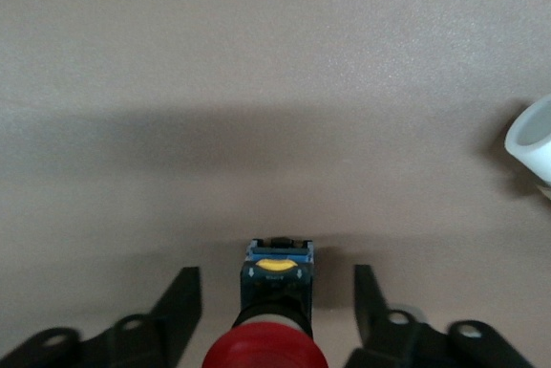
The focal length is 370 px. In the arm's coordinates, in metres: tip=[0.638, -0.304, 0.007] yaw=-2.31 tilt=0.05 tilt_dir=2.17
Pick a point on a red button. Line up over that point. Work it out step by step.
Red button: at (264, 352)
Going straight down, the gripper lands at: (280, 264)
Offset right in the image: about 0.001 m
Offset up in the image: about 0.013 m (measured parallel to the ground, though from here the point appears below the landing spot)
Image right, in the arm's axes = (cos(yaw), sin(yaw)) = (cos(-2.31), sin(-2.31)) = (-0.674, -0.739)
Image up, in the arm's axes = (-sin(yaw), cos(yaw)) = (0.739, -0.674)
Move = offset right * image right + offset up * image up = 0.001 * (-0.674, -0.739) + 0.013 * (0.739, -0.674) = (0.009, -0.010) m
Goal = tip + move = (0.638, -0.304) + (0.009, -0.010) = (0.647, -0.314) m
Distance to move = sqrt(0.009^2 + (-0.010)^2) = 0.013 m
Lined up already (within 0.02 m)? 0.013 < 0.02, so yes
